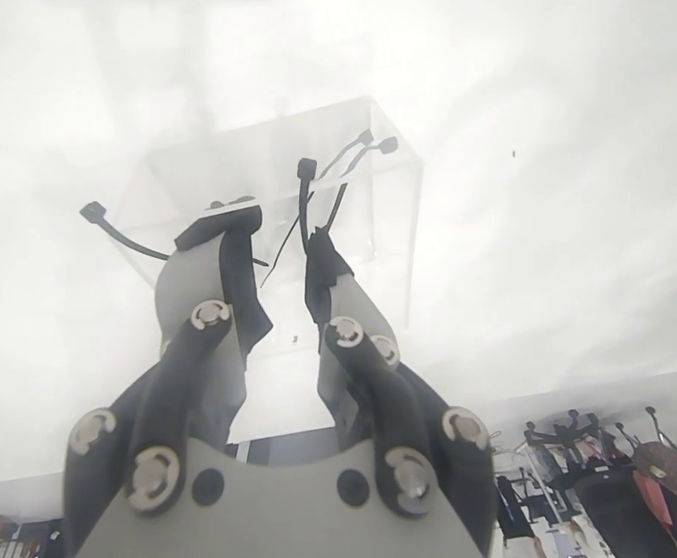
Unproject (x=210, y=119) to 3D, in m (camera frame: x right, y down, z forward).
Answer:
(-0.047, -0.058, 0.111)

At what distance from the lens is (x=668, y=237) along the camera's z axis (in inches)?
9.05

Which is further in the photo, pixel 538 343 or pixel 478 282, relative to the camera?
pixel 538 343

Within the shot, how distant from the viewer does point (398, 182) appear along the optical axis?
15.3 cm

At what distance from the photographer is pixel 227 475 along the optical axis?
2.44 inches

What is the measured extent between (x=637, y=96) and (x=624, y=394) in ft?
11.810

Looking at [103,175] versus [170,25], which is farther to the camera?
[103,175]

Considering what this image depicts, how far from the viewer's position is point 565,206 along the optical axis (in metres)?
0.188

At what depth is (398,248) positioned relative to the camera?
188 mm

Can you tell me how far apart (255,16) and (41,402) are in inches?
12.52

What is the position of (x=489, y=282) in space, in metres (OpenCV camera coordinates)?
(0.092, -0.001, 0.231)

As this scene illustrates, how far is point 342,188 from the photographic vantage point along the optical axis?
5.82 inches

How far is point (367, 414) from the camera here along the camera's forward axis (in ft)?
0.249

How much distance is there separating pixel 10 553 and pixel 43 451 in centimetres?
529.6

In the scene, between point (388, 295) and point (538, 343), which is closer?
point (388, 295)

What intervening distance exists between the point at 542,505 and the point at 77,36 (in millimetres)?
5035

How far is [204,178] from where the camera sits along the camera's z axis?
128 mm

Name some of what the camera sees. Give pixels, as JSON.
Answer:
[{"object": "small clear plastic box", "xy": [394, 194]}]
